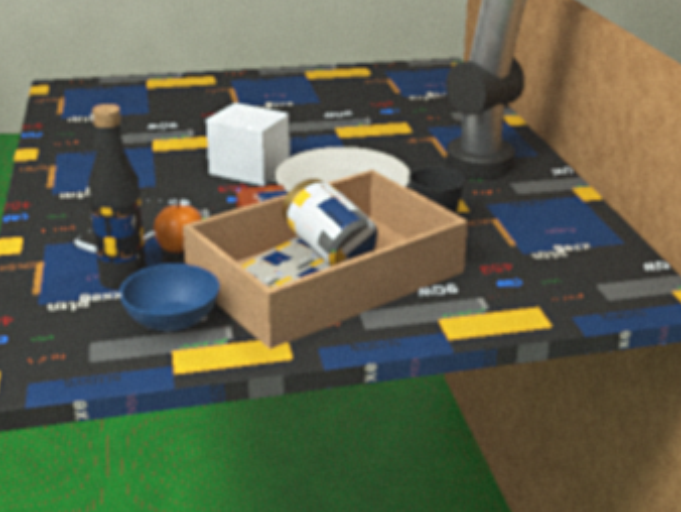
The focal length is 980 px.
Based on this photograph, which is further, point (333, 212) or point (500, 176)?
point (500, 176)

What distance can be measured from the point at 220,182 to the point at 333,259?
0.394 meters

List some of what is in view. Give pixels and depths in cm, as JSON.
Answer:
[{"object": "bottle", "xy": [115, 204], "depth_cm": 119.2}, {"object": "jar", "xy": [329, 222], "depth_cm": 119.9}, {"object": "box", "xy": [246, 144], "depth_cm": 149.9}, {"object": "bowl", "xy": [170, 295], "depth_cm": 122.1}]

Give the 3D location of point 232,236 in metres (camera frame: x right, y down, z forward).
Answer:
(-0.140, -0.025, 1.287)

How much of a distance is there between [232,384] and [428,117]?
2.753 feet

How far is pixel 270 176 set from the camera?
1534mm

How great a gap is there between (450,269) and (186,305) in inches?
13.34

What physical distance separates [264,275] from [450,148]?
0.479 metres

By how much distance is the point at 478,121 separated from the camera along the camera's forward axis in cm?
151.8

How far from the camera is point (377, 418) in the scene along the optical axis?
7.808 ft

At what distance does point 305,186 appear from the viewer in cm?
125.1

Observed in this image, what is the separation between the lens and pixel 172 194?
1491 millimetres

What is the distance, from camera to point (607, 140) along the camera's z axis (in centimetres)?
147.6

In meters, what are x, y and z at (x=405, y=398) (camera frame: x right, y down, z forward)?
(0.163, 0.351, 2.447)

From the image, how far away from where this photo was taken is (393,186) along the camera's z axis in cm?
135.3

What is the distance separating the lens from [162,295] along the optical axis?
1.219m
